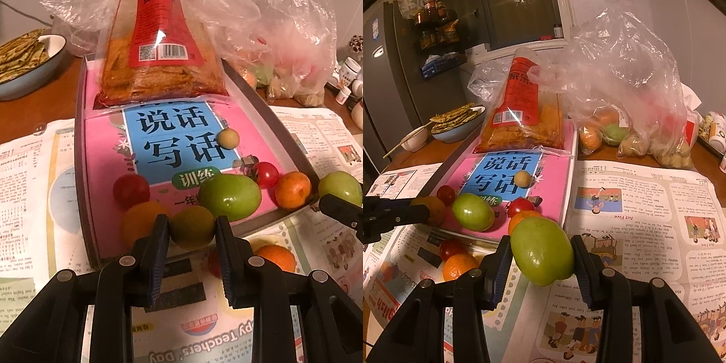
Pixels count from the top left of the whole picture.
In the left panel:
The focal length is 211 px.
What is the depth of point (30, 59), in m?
0.236
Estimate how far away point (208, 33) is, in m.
0.288
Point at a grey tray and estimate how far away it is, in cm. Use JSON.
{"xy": [81, 151], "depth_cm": 17.9}
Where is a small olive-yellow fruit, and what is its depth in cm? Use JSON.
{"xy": [192, 226], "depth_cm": 11.1}
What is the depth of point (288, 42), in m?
0.260
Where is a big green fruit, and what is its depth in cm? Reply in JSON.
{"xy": [229, 196], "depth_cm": 15.5}
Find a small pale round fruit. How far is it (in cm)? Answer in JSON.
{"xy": [227, 138], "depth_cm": 22.3}
